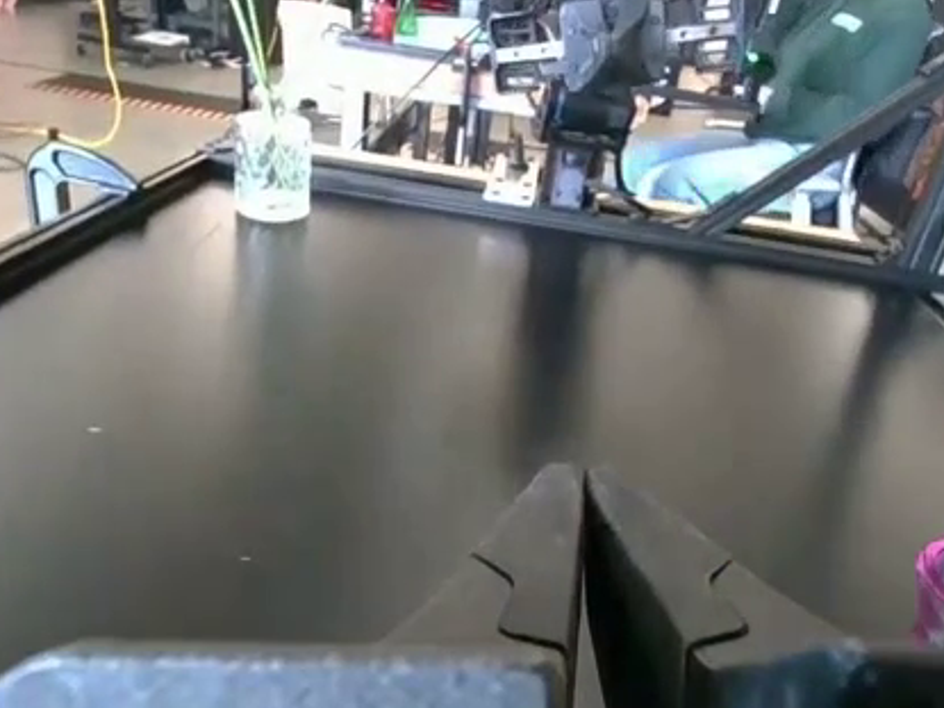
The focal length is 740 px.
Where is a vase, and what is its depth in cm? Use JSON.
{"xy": [274, 133], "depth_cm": 63.0}
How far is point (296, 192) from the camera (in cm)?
65.7
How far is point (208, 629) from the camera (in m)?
0.274
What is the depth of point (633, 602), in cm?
7.6
